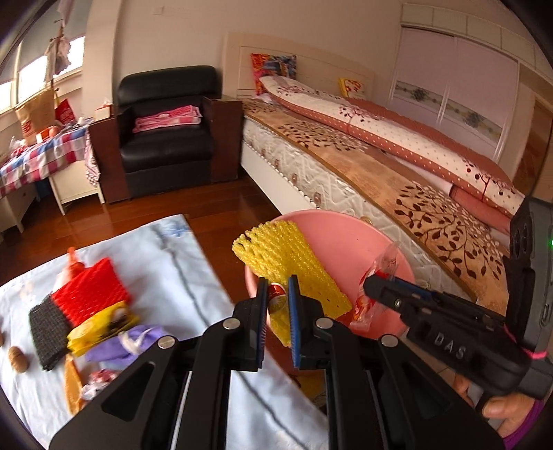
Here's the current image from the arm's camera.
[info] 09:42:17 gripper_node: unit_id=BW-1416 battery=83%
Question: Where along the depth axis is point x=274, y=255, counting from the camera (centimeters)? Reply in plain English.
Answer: About 13.5cm.

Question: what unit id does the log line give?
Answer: BW-1416

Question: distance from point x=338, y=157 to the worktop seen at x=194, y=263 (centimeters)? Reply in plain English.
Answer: Roughly 55.6cm in a straight line.

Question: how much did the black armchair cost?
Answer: can't tell from the photo

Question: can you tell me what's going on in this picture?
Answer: a black gripper is in a room with a bed, an armchair and a table with colourful crumpled items on it, and there's a pink basin with a yellow cloth in front of it.

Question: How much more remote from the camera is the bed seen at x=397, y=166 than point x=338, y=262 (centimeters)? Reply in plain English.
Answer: It's 25.9cm deeper.

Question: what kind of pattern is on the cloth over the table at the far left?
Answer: a checked pattern

